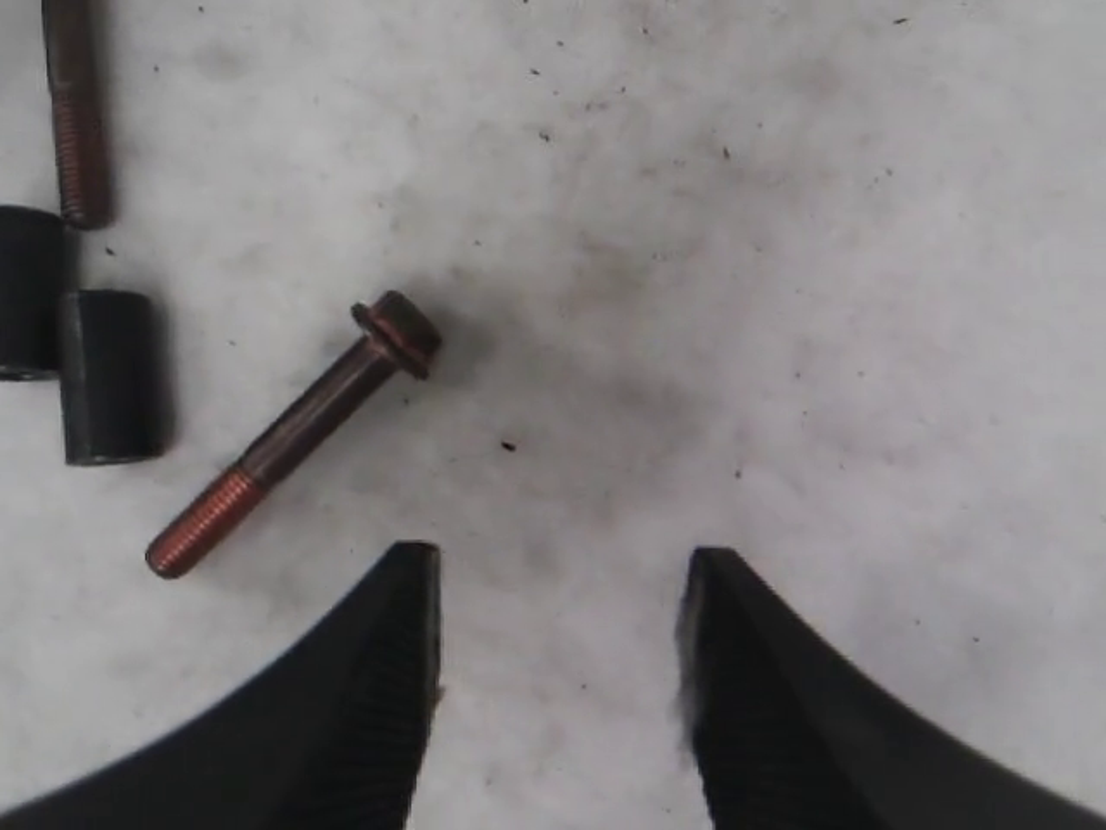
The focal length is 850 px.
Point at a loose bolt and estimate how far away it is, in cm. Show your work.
Position in the image: (303, 431)
Opposite edges: (188, 505), (423, 314)
Span in the image = √((423 − 188)² + (505 − 314)²) = 303 px
Physical span ≈ 6.2 cm
Distance from the camera = focal length × physical span ÷ span in the image = 850 × 6.2 ÷ 303 = 17.4 cm
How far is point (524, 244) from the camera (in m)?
0.19
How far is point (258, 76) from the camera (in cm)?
19.7
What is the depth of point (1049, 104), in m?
0.19
